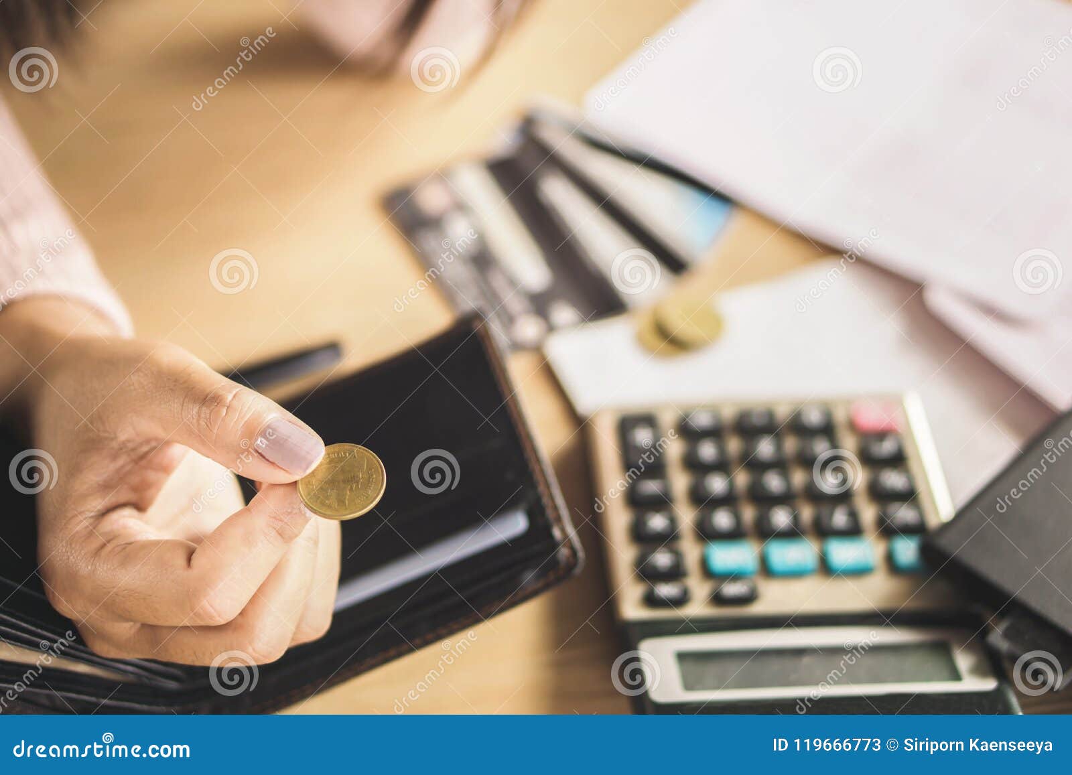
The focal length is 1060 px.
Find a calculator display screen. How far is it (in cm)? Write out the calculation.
Position in the image: (817, 667)
Edge pixels: (682, 671), (954, 662)
Size in pixels = sqrt((954 - 682)^2 + (671 - 662)^2) = 272 px
Physical size ≈ 7.2 cm
Distance = focal length * physical size / size in pixels = 1060 * 7.2 / 272 = 28.1 cm
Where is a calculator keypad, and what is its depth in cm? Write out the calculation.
Position in the image: (768, 503)
Edge pixels: (604, 516), (925, 493)
Size in pixels = sqrt((925 - 604)^2 + (516 - 493)^2) = 322 px
Physical size ≈ 9.0 cm
Distance = focal length * physical size / size in pixels = 1060 * 9.0 / 322 = 29.6 cm
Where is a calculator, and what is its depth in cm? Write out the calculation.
Position in the image: (785, 557)
Edge pixels: (592, 458), (1016, 709)
Size in pixels = sqrt((1016 - 592)^2 + (709 - 458)^2) = 493 px
Physical size ≈ 13.5 cm
Distance = focal length * physical size / size in pixels = 1060 * 13.5 / 493 = 29.0 cm
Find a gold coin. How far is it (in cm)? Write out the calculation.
Position in the image: (344, 482)
Edge pixels: (303, 502), (383, 463)
Size in pixels = sqrt((383 - 303)^2 + (502 - 463)^2) = 89 px
Physical size ≈ 2.1 cm
Distance = focal length * physical size / size in pixels = 1060 * 2.1 / 89 = 25.0 cm
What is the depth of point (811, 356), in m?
0.34
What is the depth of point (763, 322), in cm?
34.3
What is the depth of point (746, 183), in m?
0.37
